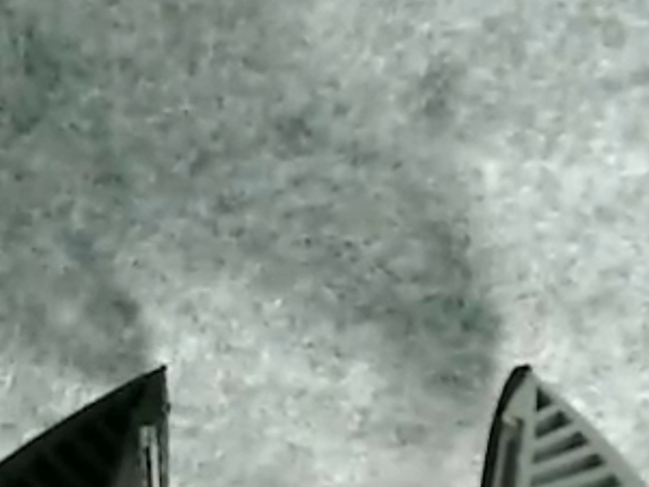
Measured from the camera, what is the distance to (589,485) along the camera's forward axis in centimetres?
10.4

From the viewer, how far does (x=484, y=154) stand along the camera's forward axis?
117mm

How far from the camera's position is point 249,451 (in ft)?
0.42

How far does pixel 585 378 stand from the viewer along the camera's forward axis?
129 millimetres

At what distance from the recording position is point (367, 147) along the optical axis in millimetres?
116

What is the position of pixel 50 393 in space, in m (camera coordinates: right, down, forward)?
(-0.035, 0.019, 0.122)

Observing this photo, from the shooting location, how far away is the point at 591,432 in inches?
4.40

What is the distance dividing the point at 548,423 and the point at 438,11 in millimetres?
48

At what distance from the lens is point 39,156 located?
0.11 metres

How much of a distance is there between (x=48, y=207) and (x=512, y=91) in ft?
0.18

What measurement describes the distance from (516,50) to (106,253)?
0.174ft

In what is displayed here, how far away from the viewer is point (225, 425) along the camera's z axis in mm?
126

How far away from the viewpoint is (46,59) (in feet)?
0.35

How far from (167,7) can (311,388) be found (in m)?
0.05

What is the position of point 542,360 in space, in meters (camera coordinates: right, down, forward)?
(0.027, 0.015, 0.128)

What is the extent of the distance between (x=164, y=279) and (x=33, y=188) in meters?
0.02

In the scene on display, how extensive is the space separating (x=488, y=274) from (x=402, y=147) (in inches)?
0.78

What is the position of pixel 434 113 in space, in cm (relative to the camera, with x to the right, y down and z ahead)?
(1.3, -1.5, 11.5)
